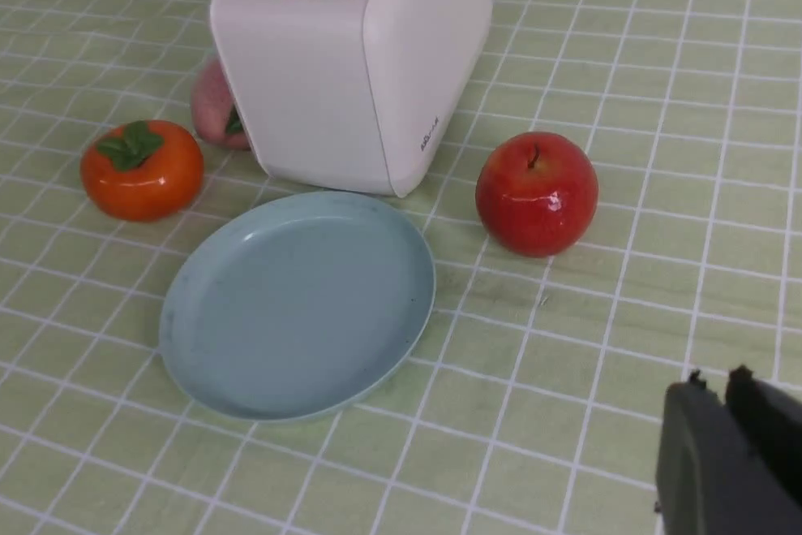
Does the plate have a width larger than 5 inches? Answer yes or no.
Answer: yes
